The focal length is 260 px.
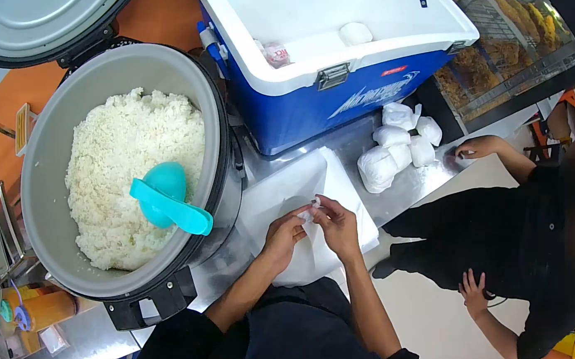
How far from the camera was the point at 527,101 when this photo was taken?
1.237ft

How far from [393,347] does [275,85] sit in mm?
444

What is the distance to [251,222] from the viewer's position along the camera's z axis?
58.3cm

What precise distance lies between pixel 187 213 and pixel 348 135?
1.880ft

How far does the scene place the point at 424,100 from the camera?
676 mm

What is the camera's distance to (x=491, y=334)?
0.450m

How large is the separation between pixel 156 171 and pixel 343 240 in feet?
1.098

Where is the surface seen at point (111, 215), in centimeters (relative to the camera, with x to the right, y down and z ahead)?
(-33.4, 5.7, 39.4)

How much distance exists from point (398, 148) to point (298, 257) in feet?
1.242

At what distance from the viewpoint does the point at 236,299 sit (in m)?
0.375

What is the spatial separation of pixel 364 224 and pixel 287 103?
38.4 centimetres

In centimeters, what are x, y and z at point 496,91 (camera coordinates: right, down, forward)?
(50.1, -23.9, 44.0)

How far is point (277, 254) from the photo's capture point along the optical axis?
428 millimetres

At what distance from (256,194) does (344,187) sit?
0.214 meters

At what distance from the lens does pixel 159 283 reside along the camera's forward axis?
0.253 m

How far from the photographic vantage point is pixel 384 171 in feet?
1.846

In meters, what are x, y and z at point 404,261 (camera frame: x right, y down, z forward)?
(0.574, 0.394, 1.108)

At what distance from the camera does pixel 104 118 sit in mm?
377
